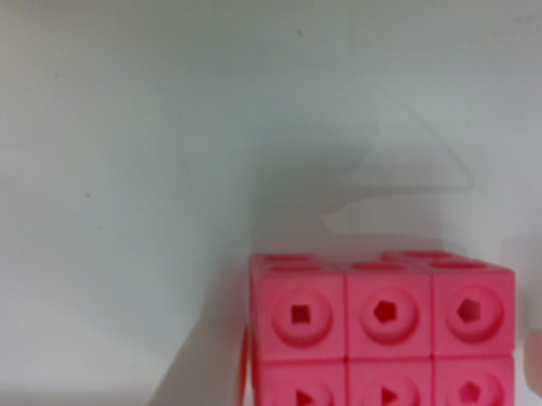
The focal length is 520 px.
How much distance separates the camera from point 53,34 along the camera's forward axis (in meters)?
0.15

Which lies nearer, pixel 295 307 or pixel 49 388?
pixel 295 307

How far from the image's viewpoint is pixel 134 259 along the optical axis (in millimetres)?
152

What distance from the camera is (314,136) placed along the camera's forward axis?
156 millimetres

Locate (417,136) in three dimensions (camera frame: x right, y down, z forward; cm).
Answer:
(4.4, -2.0, 15.9)

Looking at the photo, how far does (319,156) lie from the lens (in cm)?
15.6

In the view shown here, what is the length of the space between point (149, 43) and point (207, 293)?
75 mm

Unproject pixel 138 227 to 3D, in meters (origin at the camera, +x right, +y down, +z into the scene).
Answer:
(-0.039, 0.008, 0.152)

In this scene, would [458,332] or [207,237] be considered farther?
[207,237]

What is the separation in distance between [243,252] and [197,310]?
22 millimetres

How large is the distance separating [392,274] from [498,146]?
6.8 centimetres

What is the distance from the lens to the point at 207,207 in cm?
15.4

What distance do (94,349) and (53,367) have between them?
0.01 m

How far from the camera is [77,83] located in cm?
15.0

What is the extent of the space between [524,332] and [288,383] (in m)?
0.09

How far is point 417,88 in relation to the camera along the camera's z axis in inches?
6.24

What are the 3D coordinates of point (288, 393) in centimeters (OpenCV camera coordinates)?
(0.4, 4.2, 11.5)

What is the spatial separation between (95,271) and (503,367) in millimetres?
110

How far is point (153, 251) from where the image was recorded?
15.2 cm

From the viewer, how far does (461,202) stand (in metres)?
0.16

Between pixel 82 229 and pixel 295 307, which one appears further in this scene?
pixel 82 229
